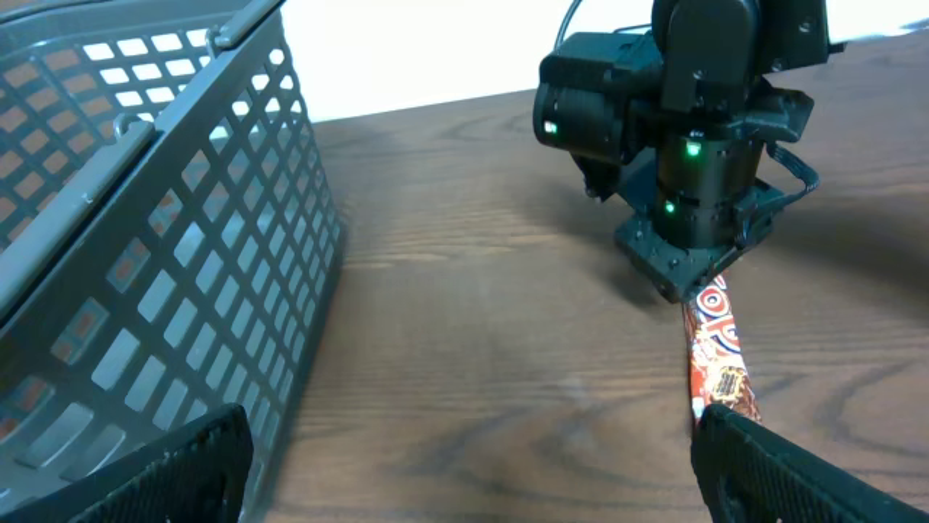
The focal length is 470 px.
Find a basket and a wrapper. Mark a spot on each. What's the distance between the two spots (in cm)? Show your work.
Basket: pixel (172, 234), depth ≈ 24.1 cm
Wrapper: pixel (720, 385), depth ≈ 35.0 cm
Offset across the image ≈ 35.7 cm
Depth offset = 35.0 − 24.1 = 10.9 cm
Straight-line distance = √(offset across the image² + depth offset²) = √(35.7² + 10.9²) = 37.3 cm
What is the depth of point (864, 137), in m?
0.55
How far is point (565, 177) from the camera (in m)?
0.58
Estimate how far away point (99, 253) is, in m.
0.19
